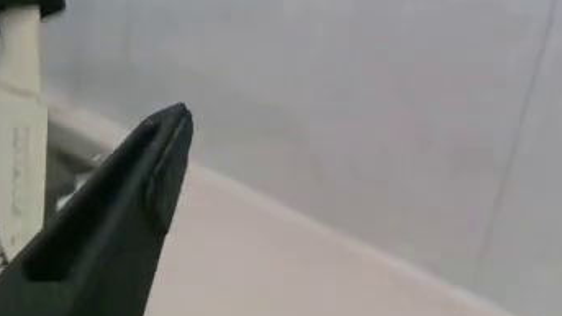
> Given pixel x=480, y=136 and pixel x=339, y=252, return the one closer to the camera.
Pixel x=480, y=136.
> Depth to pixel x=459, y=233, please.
Approx. 740 millimetres.
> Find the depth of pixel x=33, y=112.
Approx. 302 millimetres.
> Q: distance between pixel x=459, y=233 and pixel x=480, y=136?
Approx. 145 millimetres.
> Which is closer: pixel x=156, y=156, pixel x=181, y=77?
Pixel x=156, y=156.
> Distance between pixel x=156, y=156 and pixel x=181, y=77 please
Approx. 959 millimetres.
